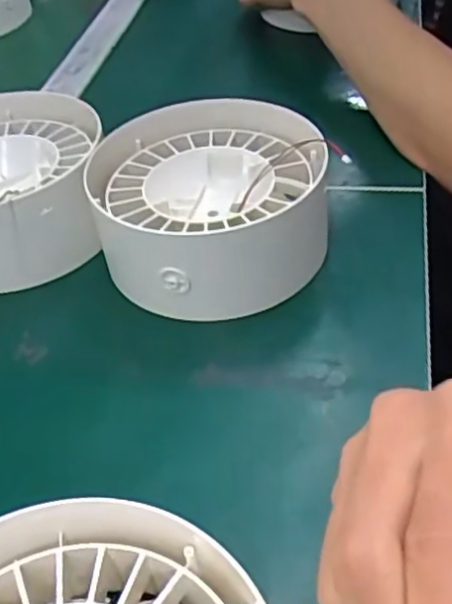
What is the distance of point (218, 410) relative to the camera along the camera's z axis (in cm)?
34.4

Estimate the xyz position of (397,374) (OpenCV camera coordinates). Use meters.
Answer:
(0.089, 0.038, 0.352)

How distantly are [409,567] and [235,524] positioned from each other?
15.3 centimetres

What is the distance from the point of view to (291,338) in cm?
37.8

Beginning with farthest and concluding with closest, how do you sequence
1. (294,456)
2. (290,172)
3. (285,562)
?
(290,172) > (294,456) > (285,562)

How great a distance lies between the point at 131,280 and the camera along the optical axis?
1.301 ft

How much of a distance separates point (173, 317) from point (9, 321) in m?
0.10

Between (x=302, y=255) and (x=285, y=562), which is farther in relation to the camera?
(x=302, y=255)

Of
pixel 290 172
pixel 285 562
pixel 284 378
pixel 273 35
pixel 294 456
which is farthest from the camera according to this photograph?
pixel 273 35

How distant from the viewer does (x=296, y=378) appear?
1.170 ft

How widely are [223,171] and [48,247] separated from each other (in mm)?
121

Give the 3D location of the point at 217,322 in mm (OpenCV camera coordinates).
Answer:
(-5, 12, 391)

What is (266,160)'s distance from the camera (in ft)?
1.38

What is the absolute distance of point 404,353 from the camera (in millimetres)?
361

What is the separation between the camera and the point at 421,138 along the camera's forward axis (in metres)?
0.46

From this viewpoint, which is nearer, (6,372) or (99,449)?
(99,449)

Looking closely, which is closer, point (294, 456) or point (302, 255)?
point (294, 456)

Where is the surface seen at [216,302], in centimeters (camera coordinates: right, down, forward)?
(-0.5, 0.0, 38.3)

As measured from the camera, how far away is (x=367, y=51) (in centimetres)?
49.9

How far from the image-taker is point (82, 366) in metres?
0.37

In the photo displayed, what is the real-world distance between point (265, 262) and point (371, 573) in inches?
9.01

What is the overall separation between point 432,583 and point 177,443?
192 mm
